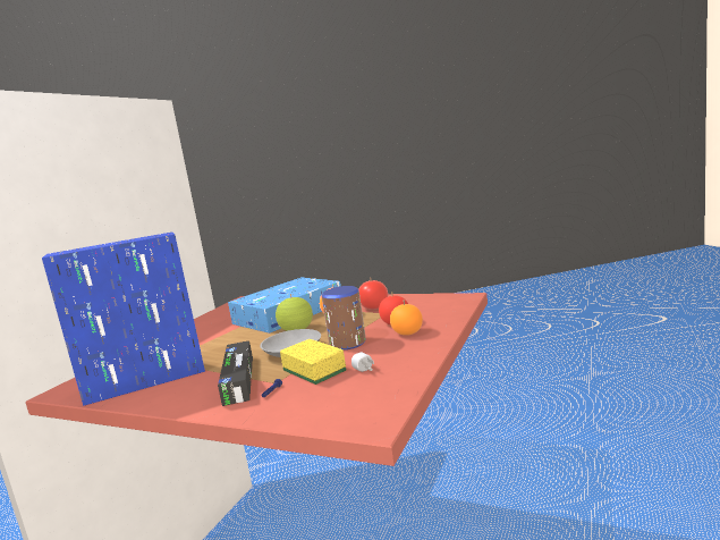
Given the bowl seen at (287,340) and the sponge seen at (313,361), the farther one from the lens is the bowl.
In the real scene, the sponge seen at (313,361) and the bowl seen at (287,340) are separated by 21.9 centimetres, point to point.
Measured from the camera, point (544,349) is 247.6 centimetres away.
In the depth comparison of point (121,462) and the box seen at (125,315), the closer one is the box seen at (125,315).
In camera coordinates, point (416,326) has a depth of 97.7 centimetres.
From the viewpoint, point (595,396) is farther than point (84,452) by approximately 81.6 centimetres.
From the camera's viewpoint, the closer of point (42,285) and point (526,505) is point (42,285).
